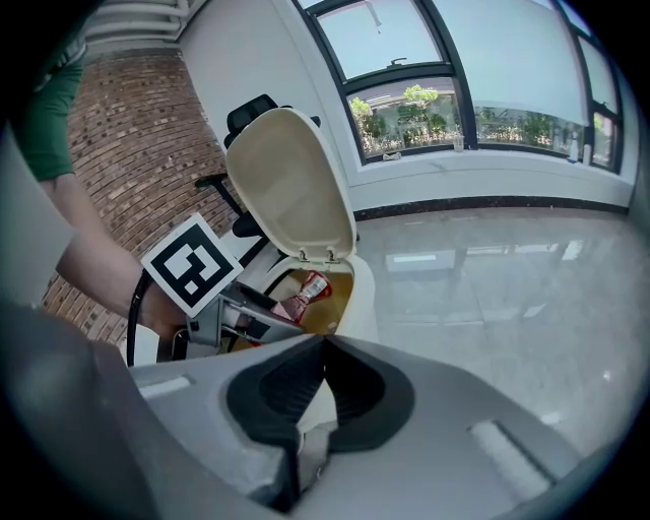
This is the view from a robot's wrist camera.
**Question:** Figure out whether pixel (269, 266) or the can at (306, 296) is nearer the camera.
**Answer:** can at (306, 296)

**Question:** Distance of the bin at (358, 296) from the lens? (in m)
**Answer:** 0.191

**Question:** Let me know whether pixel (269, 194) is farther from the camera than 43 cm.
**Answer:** no

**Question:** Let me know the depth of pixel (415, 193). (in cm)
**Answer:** 95.3

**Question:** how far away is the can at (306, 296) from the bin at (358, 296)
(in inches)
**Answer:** 2.6

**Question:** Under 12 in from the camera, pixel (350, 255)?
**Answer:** yes

